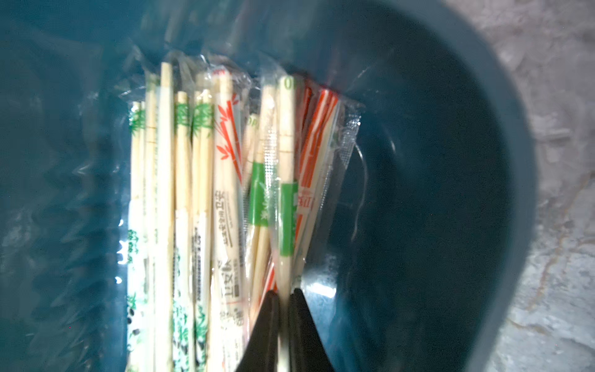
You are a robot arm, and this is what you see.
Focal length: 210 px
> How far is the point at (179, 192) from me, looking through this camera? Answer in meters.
0.091 meters
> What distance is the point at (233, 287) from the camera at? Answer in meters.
0.092 meters
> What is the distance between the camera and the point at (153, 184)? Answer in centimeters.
9.6 centimeters
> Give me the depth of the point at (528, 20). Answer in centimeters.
9.3 centimeters
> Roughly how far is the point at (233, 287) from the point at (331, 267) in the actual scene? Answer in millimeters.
52 millimeters
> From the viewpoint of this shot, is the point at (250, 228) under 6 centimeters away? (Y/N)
N
